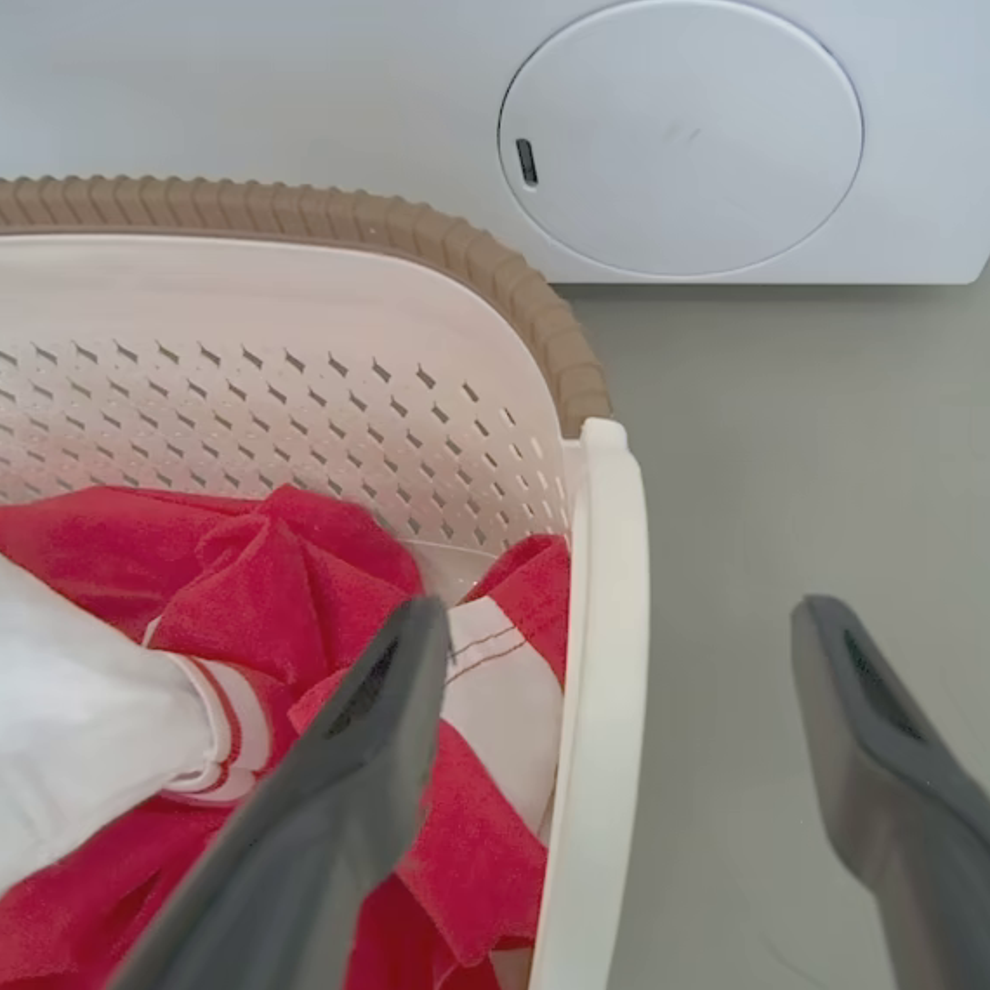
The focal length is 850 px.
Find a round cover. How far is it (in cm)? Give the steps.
Location: (683, 138)
Edges: (506, 165), (860, 106)
Size in pixels = sqrt((860 - 506)^2 + (165 - 106)^2) = 359 px
True size: about 9.2 cm
Distance = focal length * true size / size in pixels = 850 * 9.2 / 359 = 21.8 cm
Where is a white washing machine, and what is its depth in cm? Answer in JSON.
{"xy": [191, 25], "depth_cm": 18.9}
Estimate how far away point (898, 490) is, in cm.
31.3
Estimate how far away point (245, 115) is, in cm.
21.4
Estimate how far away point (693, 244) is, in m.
0.255
